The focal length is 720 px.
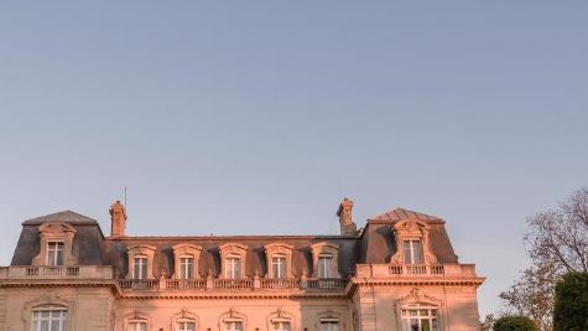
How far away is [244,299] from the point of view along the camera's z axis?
32.0 m

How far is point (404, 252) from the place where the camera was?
32102mm

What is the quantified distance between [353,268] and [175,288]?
8333 millimetres

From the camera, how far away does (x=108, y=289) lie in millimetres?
29774

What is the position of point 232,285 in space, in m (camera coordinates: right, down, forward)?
(-2.80, 5.43, 32.07)

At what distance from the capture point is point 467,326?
30.7m

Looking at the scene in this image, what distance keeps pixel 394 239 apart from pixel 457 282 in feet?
10.6

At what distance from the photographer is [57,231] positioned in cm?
3073

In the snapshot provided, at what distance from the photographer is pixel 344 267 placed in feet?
111

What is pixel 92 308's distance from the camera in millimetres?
29244

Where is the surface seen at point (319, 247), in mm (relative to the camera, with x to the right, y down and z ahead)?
(1178, 3894, 34112)

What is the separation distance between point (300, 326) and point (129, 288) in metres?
7.89

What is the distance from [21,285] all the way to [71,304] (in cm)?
226

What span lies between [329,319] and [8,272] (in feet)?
46.7

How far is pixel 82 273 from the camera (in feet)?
97.5

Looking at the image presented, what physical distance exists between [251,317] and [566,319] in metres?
16.1

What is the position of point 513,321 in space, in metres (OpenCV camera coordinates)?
(7.12, 5.16, 24.19)

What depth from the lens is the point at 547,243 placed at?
32.3 metres
